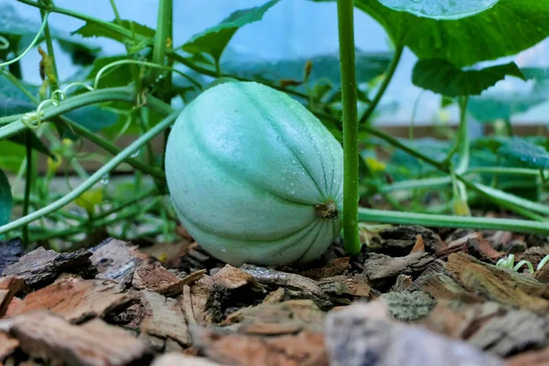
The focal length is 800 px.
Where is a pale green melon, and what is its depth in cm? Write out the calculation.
Location: (255, 176)
Opposite edges: (193, 101), (319, 254)
Apparent size = √((319 - 193)² + (254 - 101)²) = 198 px
Actual size ≈ 14.3 cm
Distance from the camera = focal length · actual size / apparent size = 800 · 14.3 / 198 = 57.8 cm
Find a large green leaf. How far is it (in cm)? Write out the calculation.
Location: (458, 77)
Opposite edges: (412, 78), (523, 77)
Apparent size = √((523 - 412)² + (78 - 77)²) = 111 px
Actual size ≈ 9.9 cm
Distance from the camera = focal length · actual size / apparent size = 800 · 9.9 / 111 = 71.4 cm
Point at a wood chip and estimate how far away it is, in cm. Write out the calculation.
Location: (79, 298)
Opposite edges: (23, 301), (136, 296)
Apparent size = √((136 - 23)² + (301 - 296)²) = 113 px
Actual size ≈ 6.9 cm
Distance from the camera = focal length · actual size / apparent size = 800 · 6.9 / 113 = 48.8 cm
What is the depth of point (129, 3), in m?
0.924
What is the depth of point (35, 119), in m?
0.590
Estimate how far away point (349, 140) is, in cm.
54.5
